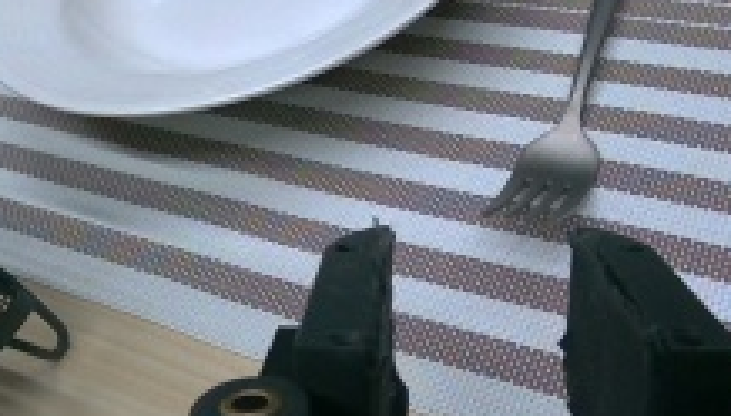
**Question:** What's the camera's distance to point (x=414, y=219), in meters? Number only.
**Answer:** 0.221

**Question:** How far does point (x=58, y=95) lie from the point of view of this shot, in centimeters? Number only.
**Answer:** 24.4

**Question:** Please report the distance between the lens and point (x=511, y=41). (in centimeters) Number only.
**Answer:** 26.3

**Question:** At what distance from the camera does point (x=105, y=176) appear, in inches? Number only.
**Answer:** 10.5

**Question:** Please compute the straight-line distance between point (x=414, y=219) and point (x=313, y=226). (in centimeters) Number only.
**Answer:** 3.2

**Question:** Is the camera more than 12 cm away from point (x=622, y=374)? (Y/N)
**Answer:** N.

